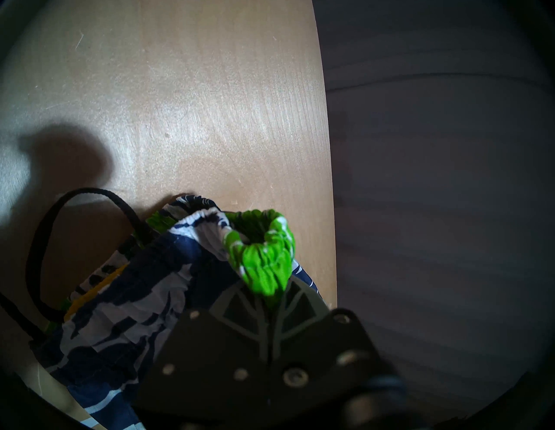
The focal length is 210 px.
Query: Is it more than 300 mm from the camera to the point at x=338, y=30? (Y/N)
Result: Y.
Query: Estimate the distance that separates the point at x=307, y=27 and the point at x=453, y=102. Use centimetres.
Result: About 55.8 cm.
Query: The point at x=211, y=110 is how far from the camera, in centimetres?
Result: It's roughly 14.6 cm from the lens.
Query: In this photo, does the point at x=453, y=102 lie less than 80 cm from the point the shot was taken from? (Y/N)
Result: Y.
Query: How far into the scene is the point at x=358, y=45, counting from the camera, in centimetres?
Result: The point at x=358, y=45 sits about 58.7 cm away.
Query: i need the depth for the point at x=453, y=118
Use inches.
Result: I'd estimate 20.3 in.
